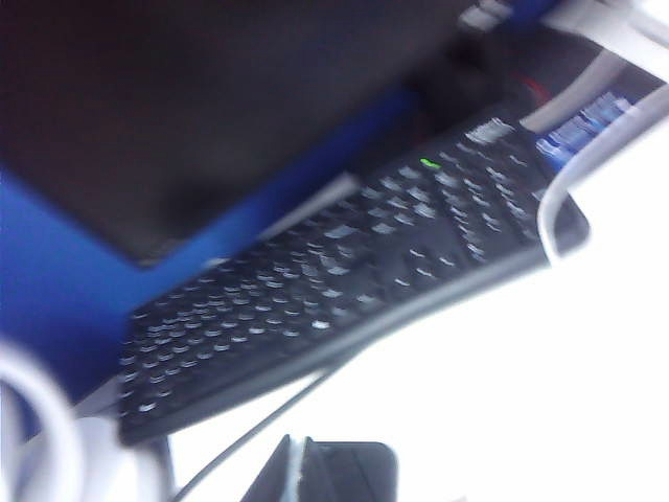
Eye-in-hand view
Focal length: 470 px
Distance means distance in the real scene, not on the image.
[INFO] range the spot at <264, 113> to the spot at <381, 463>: 0.248 meters
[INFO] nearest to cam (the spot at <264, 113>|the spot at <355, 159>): The spot at <264, 113>
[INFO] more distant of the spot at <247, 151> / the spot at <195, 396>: The spot at <195, 396>
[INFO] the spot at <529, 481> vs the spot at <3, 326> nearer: The spot at <529, 481>
